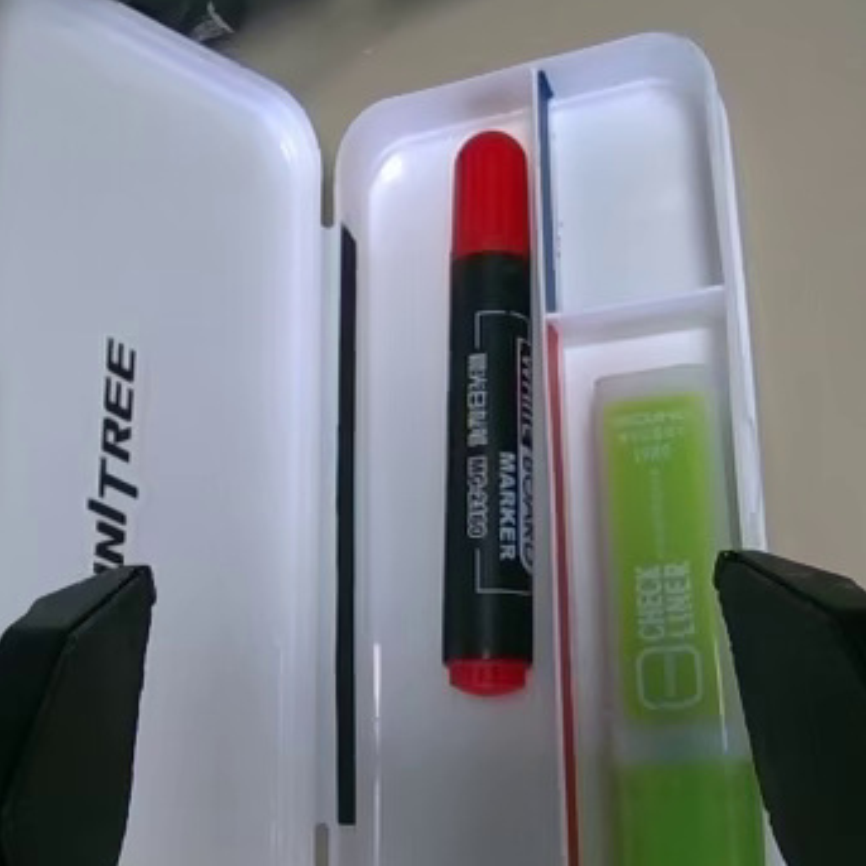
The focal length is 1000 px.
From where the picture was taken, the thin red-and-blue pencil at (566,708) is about 195 mm away.
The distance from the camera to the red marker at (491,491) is 202 mm.
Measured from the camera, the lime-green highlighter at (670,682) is 184 mm away.
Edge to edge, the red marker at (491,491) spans 17 mm.
